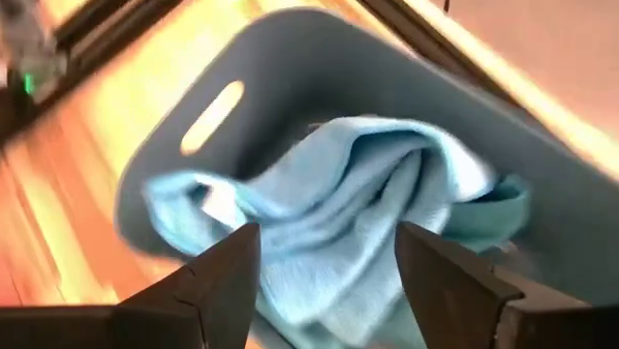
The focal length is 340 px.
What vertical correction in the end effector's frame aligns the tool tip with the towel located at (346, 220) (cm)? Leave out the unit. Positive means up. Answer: -3.5
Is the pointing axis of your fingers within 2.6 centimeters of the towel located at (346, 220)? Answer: no
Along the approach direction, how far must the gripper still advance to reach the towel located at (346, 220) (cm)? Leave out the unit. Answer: 7.8
